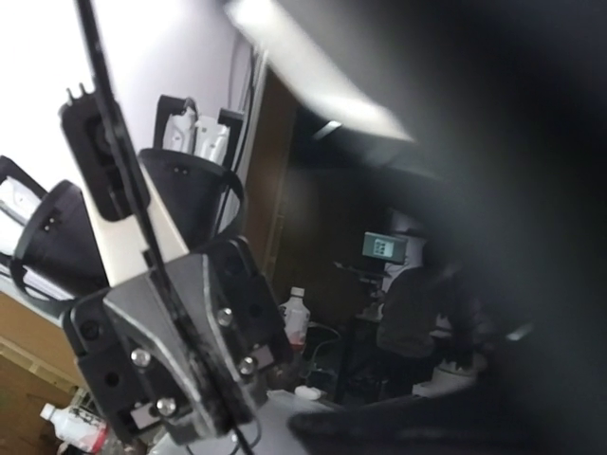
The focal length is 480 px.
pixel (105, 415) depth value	185 mm.
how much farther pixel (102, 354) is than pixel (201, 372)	55 mm.
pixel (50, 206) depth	245 mm.
